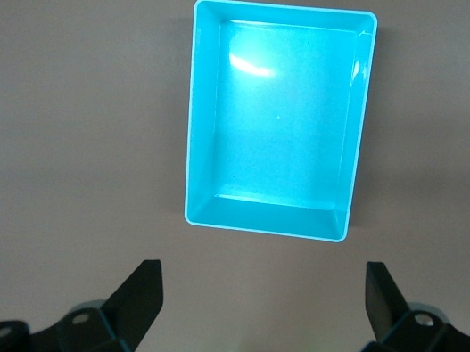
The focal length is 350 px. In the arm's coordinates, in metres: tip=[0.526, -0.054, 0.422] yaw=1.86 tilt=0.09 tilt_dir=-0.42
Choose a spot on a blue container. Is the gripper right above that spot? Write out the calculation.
Blue container: at (281, 71)
Going straight down, the gripper lands at: (295, 147)
Offset right in the picture ≈ -0.021 m
Offset up in the picture ≈ 0.126 m
Picture right, in the arm's axes = (cos(yaw), sin(yaw)) = (cos(1.86), sin(1.86)) = (-0.285, 0.958)
Picture up, in the arm's axes = (-sin(yaw), cos(yaw)) = (-0.958, -0.285)
Move = offset right × picture right + offset up × picture up = -0.021 × (-0.285, 0.958) + 0.126 × (-0.958, -0.285) = (-0.115, -0.056) m
Goal = tip + move = (0.526, -0.054) + (-0.115, -0.056) = (0.411, -0.110) m
Distance to move = √((-0.115)² + (-0.056)²) = 0.128 m
Lined up (within 0.02 m)? 0.128 ≥ 0.02, so no
